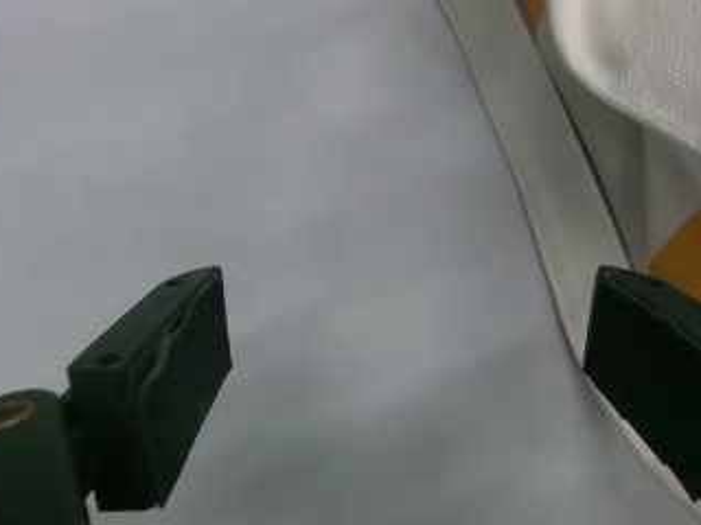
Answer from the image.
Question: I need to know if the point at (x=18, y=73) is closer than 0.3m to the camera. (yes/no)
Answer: Yes.

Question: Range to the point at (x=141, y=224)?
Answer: Roughly 143mm from the viewpoint.

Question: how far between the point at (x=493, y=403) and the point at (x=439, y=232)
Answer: approx 57mm

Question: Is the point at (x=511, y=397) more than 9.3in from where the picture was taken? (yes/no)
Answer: No.

